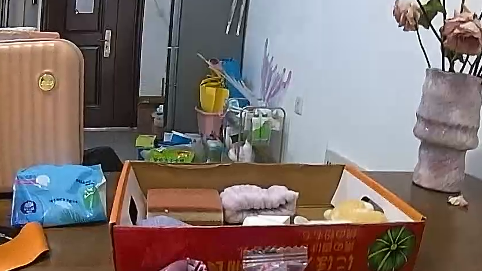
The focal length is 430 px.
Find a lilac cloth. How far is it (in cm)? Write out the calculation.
Location: (259, 201)
Edge pixels: (221, 206), (298, 196)
Apparent size = √((298 - 221)² + (206 - 196)²) = 78 px
True size ≈ 10.3 cm
Distance = focal length × true size / apparent size = 430 × 10.3 / 78 = 56.8 cm
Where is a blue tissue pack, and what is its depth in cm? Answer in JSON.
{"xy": [59, 195], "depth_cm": 49.9}
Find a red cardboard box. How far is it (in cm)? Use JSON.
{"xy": [199, 245], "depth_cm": 38.9}
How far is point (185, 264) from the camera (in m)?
0.375
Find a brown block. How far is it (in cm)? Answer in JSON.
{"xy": [184, 204], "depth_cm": 54.1}
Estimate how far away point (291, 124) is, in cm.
222.8
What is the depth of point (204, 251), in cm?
39.3
